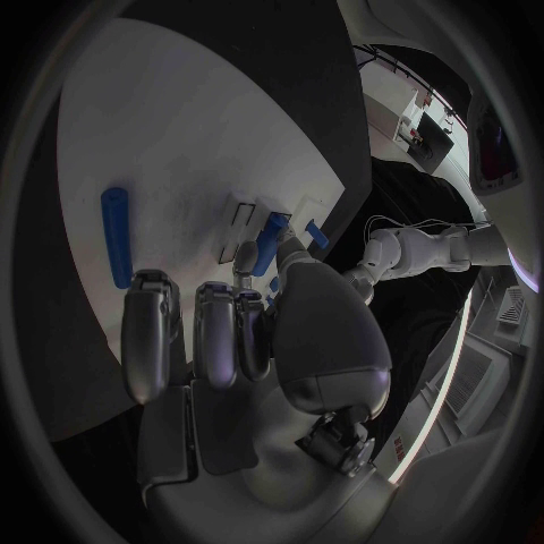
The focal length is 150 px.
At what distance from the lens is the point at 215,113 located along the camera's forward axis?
0.065 m

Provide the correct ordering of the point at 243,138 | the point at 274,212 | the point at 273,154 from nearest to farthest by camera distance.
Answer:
the point at 243,138
the point at 273,154
the point at 274,212

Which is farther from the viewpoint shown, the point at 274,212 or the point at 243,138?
the point at 274,212

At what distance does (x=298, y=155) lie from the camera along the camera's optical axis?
0.131 m

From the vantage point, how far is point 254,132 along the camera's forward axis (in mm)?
88

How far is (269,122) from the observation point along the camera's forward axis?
0.089 m

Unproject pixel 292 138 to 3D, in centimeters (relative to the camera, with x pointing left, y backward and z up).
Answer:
(-2.2, -11.3, 9.2)

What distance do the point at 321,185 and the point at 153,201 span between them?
20.3 centimetres

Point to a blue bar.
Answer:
(117, 235)

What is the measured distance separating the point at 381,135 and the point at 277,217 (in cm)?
189.5

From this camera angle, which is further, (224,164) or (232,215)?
(232,215)

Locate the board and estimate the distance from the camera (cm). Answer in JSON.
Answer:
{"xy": [170, 146], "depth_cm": 6.0}

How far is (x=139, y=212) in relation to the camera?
0.068 m

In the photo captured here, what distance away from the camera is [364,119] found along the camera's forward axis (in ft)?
0.536

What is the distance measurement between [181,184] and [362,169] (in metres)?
0.378

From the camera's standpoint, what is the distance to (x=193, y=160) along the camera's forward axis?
0.243 feet

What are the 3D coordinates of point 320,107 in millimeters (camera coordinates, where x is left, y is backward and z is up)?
(-49, -106, 123)

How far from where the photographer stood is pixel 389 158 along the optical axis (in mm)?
1059

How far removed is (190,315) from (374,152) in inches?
70.40
